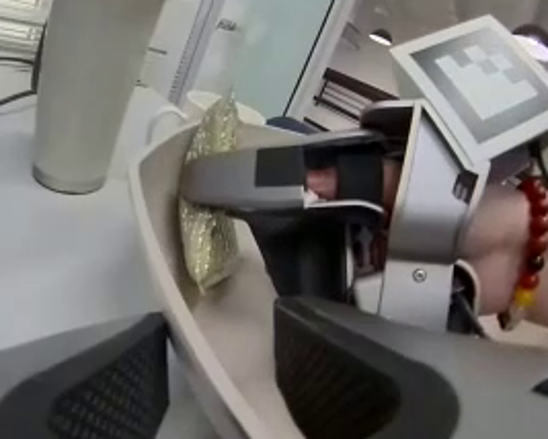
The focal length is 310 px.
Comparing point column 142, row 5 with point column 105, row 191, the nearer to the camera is point column 142, row 5.
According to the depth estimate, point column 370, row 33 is 156.0 inches from the camera.
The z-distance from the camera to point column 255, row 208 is 5.6 inches.
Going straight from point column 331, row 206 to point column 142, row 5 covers 6.7 inches.
